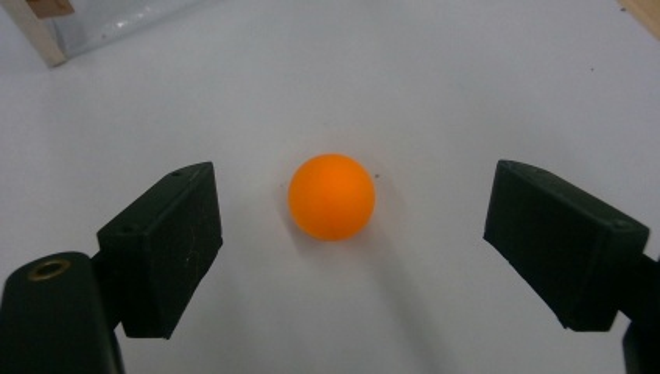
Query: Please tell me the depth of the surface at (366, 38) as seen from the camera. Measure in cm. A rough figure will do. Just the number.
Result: 21
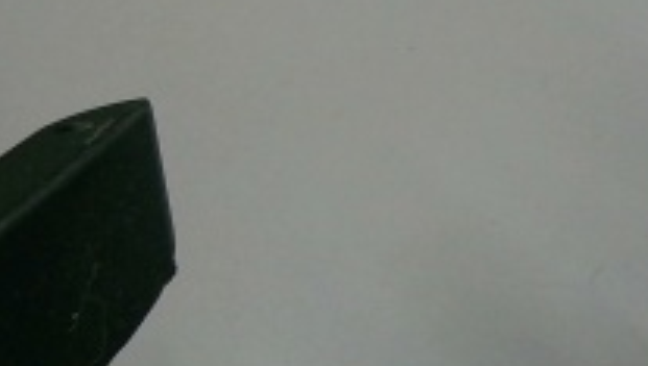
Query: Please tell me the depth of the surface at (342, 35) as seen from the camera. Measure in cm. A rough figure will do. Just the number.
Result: 24
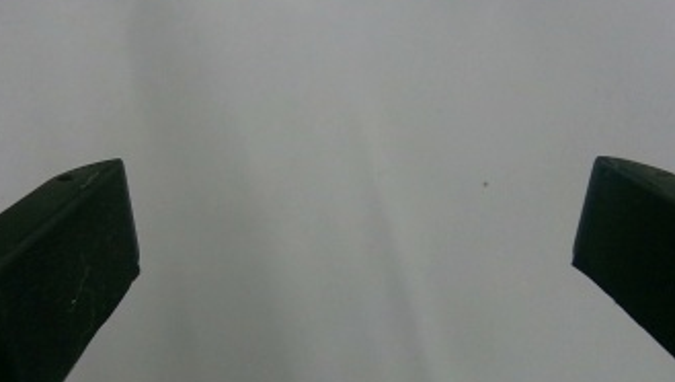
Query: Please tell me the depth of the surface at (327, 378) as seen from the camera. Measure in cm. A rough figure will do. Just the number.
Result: 21
